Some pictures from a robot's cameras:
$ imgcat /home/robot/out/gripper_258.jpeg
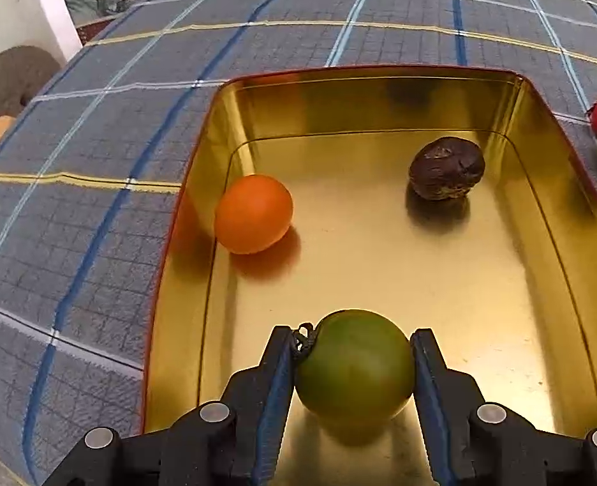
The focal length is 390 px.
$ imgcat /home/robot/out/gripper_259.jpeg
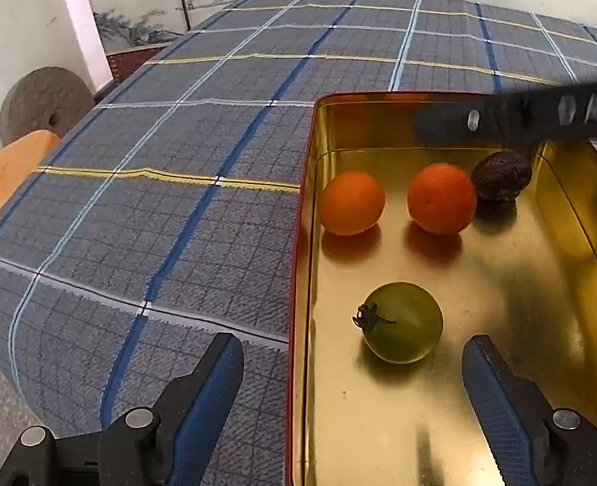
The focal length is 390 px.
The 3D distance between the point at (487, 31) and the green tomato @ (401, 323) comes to forty-eight centimetres.
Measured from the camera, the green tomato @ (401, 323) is fifteen centimetres away.
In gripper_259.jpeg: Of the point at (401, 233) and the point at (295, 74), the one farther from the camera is the point at (295, 74).
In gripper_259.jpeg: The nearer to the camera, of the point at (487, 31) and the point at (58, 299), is the point at (58, 299).
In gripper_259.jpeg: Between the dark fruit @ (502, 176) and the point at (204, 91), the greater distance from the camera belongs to the point at (204, 91).
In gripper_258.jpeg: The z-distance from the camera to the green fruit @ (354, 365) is eleven centimetres.
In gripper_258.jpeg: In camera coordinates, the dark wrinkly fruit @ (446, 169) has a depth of eighteen centimetres.
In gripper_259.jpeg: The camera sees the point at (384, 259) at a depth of twenty-one centimetres.
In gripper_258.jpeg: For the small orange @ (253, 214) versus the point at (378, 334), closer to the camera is the point at (378, 334).
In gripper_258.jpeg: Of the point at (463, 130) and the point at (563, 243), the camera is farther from the point at (463, 130).
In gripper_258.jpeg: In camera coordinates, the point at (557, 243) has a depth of seventeen centimetres.
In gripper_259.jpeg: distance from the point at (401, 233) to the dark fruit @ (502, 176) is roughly seven centimetres
